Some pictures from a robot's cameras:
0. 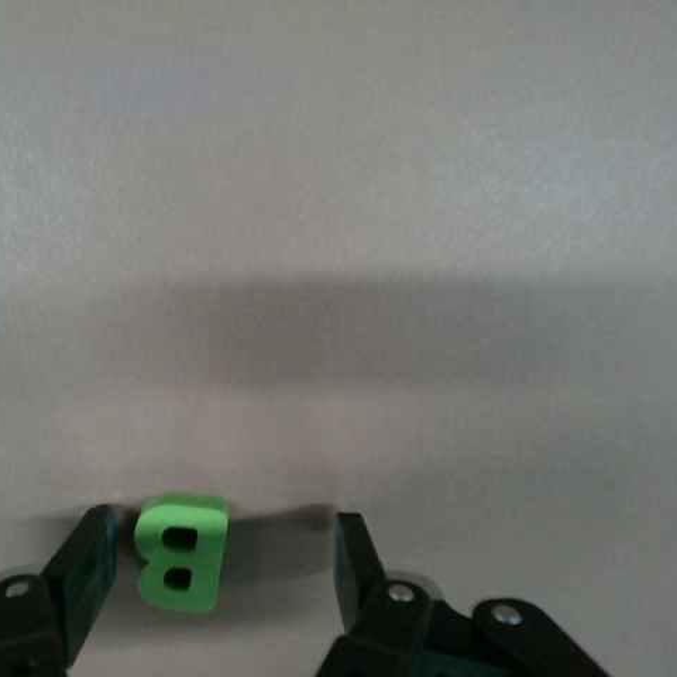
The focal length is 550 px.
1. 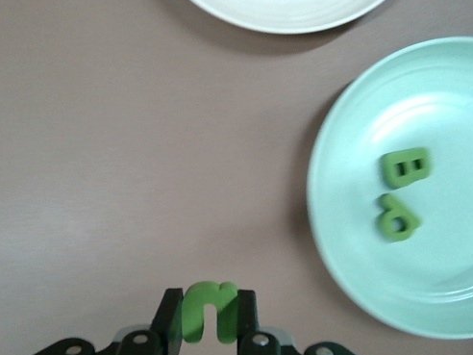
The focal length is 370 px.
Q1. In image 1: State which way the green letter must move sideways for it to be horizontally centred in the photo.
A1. left

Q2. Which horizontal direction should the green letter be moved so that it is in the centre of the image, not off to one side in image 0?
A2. right

